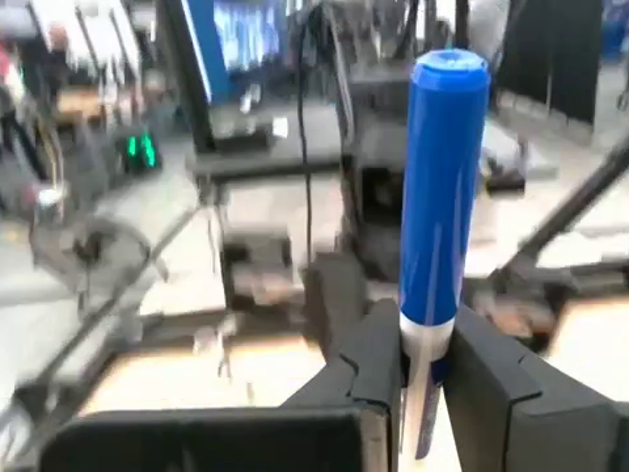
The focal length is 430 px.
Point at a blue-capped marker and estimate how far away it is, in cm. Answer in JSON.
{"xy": [439, 197], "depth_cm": 6.8}
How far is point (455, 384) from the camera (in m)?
0.08
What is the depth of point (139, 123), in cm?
481.2
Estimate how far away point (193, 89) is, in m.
0.82
